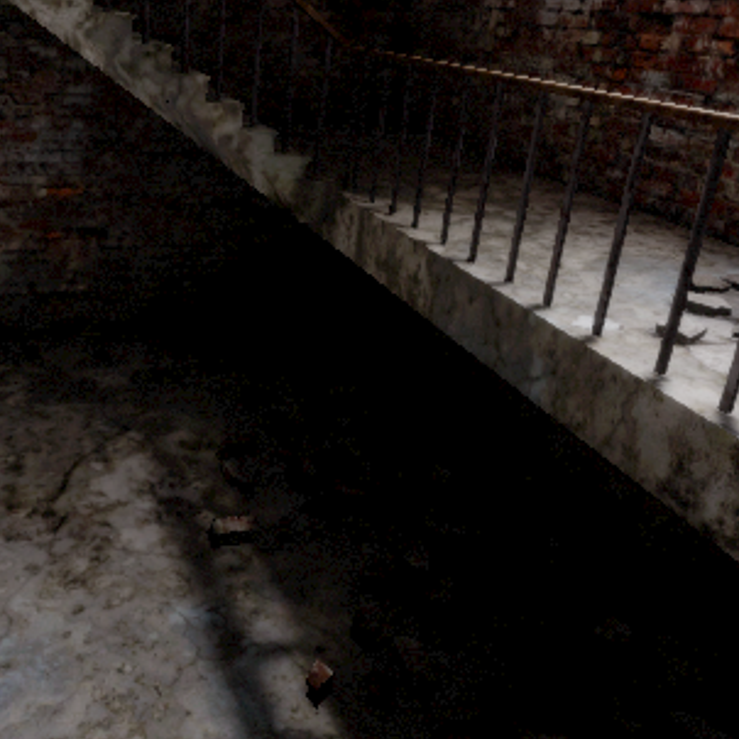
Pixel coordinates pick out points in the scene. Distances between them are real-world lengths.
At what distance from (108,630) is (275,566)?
95cm

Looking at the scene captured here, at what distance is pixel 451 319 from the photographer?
3549 mm

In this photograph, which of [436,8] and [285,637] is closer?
[285,637]

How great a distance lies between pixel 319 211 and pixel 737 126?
254 centimetres

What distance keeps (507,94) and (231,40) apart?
2.25 metres

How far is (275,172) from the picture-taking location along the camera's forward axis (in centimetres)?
425

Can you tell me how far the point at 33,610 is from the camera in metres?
3.70

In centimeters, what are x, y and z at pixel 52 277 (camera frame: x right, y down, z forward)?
(-273, -79, 629)

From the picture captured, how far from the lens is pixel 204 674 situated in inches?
141

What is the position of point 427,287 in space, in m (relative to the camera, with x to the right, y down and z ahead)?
(0.23, -0.40, 3.70)

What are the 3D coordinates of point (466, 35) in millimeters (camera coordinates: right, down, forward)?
(699, -2563, 5959)

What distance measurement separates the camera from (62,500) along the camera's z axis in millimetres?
4450

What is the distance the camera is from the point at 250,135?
4094 millimetres

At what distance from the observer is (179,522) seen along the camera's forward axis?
14.7 ft

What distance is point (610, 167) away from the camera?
488 cm

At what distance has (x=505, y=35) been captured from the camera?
18.2 feet

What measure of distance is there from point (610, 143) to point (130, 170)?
3.64 metres

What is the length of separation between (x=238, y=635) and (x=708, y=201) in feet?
8.97

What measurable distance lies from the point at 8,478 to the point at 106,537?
2.73 feet
